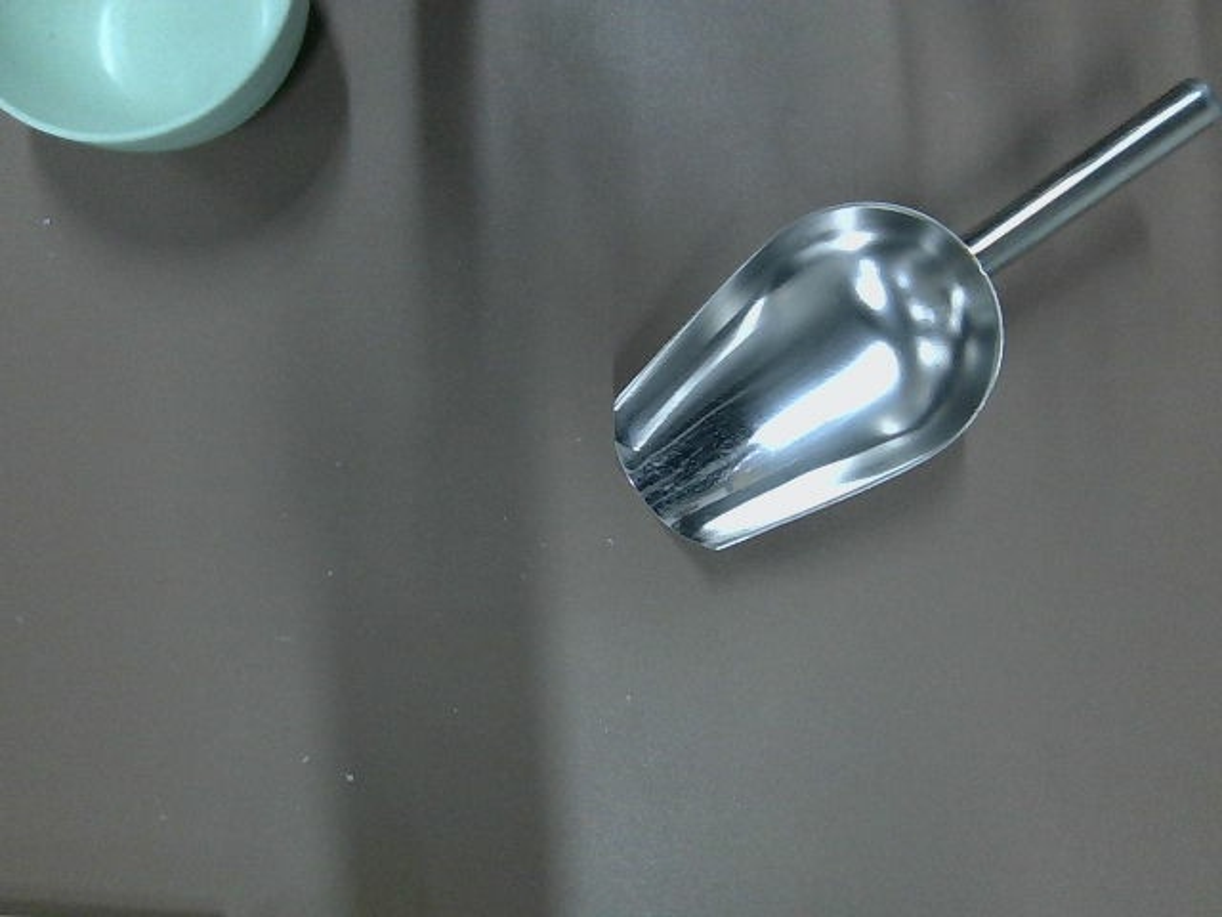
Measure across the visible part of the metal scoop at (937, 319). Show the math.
Real span ≈ 7.9 cm
Opposite edges: (880, 204), (981, 406)
Span in the image = √((981 − 880)² + (406 − 204)²) = 226 px
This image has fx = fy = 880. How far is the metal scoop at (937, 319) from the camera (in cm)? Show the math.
Depth = focal length × real span / span in the image = 880 × 7.9 / 226 = 30.8 cm
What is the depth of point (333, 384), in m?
0.355
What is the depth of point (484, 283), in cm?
35.4
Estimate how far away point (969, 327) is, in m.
0.311
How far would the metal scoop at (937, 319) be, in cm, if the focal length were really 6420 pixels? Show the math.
Depth = focal length × real span / span in the image = 6420 × 7.9 / 226 = 224.4 cm
